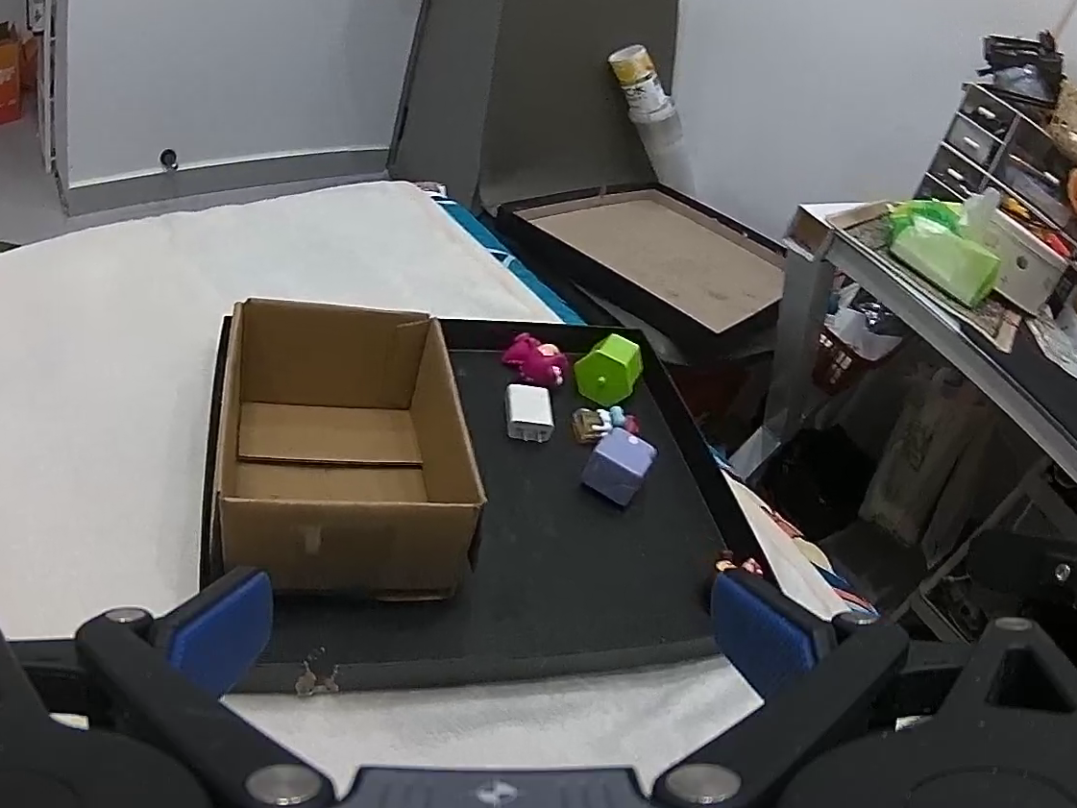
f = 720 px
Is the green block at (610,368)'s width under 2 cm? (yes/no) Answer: No.
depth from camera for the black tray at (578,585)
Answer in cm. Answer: 50.9 cm.
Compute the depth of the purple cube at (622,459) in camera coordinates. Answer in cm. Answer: 55.5 cm.
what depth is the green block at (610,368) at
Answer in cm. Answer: 64.3 cm.
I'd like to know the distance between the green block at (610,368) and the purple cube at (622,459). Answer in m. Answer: 0.116 m.
